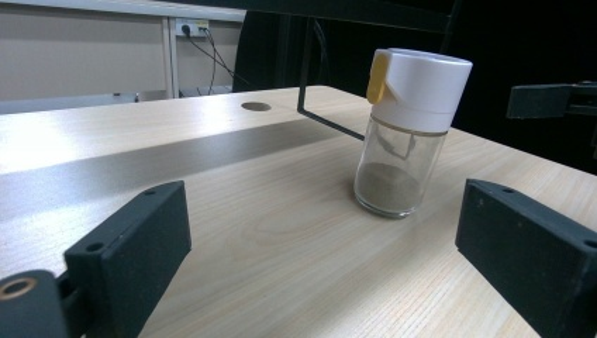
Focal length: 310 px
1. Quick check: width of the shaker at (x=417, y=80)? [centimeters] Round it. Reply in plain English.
In reality, the shaker at (x=417, y=80) is 5 centimeters wide.
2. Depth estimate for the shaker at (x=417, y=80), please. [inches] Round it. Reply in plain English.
The shaker at (x=417, y=80) has a depth from the camera of 8 inches.
